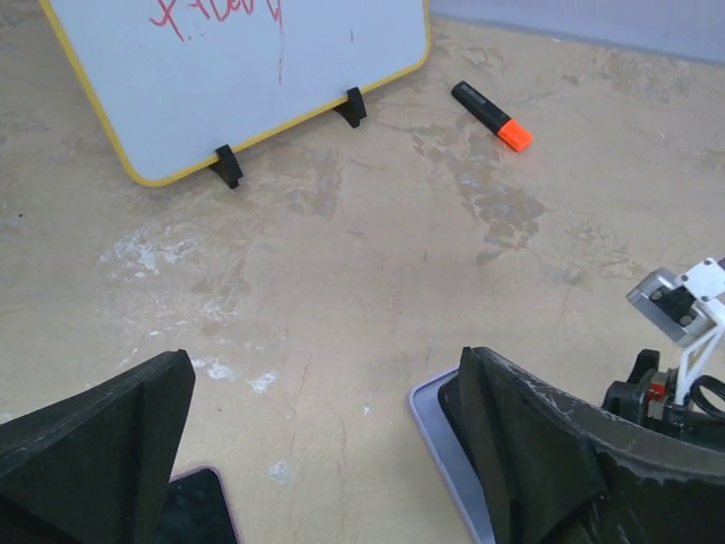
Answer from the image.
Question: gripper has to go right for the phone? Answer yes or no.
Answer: no

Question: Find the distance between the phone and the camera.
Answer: The camera is 337 millimetres from the phone.

